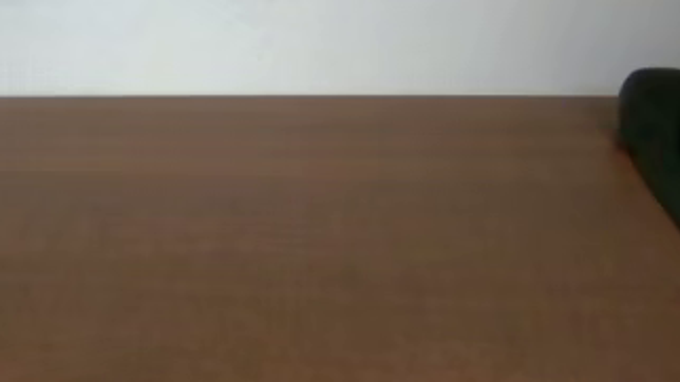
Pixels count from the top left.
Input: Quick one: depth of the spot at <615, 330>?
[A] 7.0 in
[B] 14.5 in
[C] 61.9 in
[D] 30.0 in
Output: B
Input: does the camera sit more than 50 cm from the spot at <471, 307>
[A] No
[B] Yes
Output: A
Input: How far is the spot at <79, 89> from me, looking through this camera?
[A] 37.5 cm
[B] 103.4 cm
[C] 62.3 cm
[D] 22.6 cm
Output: C
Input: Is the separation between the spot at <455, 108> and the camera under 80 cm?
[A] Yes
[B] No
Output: A
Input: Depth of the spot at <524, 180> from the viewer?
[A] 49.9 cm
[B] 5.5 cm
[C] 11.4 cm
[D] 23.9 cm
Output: A
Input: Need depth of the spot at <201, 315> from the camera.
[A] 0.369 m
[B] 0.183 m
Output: A
